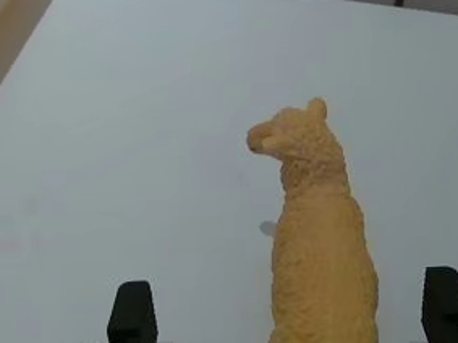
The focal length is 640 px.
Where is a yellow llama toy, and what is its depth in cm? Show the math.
Pixel: (319, 267)
Edge pixels: (271, 262), (371, 257)
Size in the image = √((371 − 271)² + (262 − 257)²) = 100 px
Real size ≈ 2.6 cm
Depth = focal length × real size / size in the image = 640 × 2.6 / 100 = 16.6 cm
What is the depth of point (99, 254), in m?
0.22
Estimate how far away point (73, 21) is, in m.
0.30
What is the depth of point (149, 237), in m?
0.23
